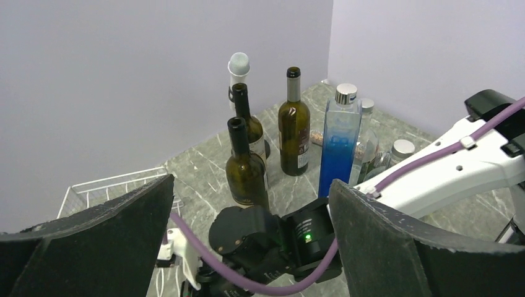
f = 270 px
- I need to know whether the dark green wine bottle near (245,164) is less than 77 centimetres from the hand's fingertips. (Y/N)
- Y
